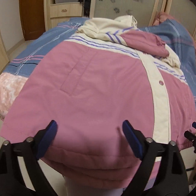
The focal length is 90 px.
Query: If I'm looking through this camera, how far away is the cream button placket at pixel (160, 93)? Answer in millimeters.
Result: 178 mm
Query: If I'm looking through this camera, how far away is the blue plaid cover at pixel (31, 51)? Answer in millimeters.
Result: 218 mm
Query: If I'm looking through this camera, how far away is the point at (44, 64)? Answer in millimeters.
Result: 160 mm
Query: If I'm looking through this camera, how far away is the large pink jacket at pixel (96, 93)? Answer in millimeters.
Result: 146 mm
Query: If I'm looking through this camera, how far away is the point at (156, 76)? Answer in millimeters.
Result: 207 mm
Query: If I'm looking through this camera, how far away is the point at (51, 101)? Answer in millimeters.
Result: 125 mm
